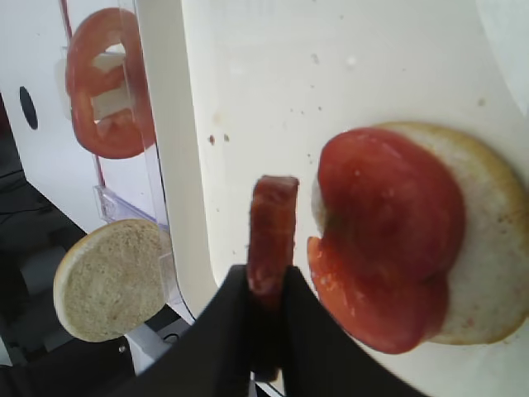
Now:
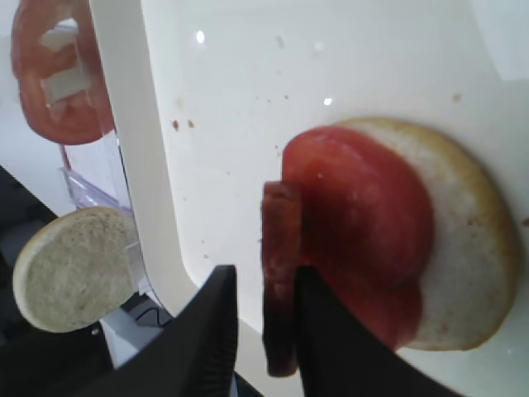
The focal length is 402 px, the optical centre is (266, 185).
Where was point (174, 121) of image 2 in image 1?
[211, 136]
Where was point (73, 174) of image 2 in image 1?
[107, 191]
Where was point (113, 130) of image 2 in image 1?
[154, 144]
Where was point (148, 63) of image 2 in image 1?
[188, 83]
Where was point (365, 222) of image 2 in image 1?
[399, 217]
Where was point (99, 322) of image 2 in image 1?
[126, 338]
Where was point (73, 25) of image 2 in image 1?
[123, 49]
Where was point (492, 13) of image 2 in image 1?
[513, 24]
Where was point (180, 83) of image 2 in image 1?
[218, 100]
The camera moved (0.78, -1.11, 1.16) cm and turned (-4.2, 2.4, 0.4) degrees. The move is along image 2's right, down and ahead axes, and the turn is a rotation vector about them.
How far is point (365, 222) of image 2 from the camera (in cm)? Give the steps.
In image 1: (399, 217)
Lens distortion: small
Without the rotation = (399, 217) rotated by (4.2, -2.4, -0.4) degrees = (380, 186)
Disparity in y = 186 − 222 = -36 px
Pixels from centre = 186 − 185 = 1 px
Depth = (focal length × move down − pixels from centre × move ahead) ÷ disparity = (402 × (-1.11) − 1 × 1.16) ÷ (-36) = (-446.22 − 1.16) ÷ (-36) = -447.38 ÷ (-36) = 12.4 cm
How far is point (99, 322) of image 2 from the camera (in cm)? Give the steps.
In image 1: (126, 338)
Lens distortion: small
Without the rotation = (126, 338) rotated by (4.2, -2.4, -0.4) degrees = (112, 308)
Disparity in y = 308 − 322 = -14 px
Pixels from centre = 308 − 185 = 123 px
Depth = (focal length × move down − pixels from centre × move ahead) ÷ disparity = (402 × (-1.11) − 123 × 1.16) ÷ (-14) = (-446.22 − 142.68) ÷ (-14) = -588.9 ÷ (-14) = 42.1 cm
